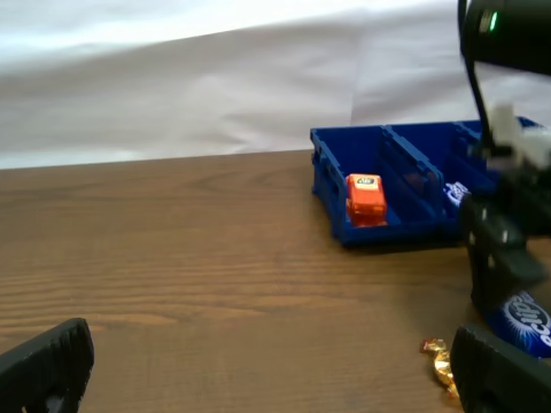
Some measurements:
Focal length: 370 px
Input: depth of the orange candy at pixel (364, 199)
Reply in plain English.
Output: 410mm, roughly.
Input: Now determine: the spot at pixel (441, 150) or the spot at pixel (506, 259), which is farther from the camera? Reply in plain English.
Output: The spot at pixel (441, 150) lies farther out.
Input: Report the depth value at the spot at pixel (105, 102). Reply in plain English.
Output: I'd say 562mm.
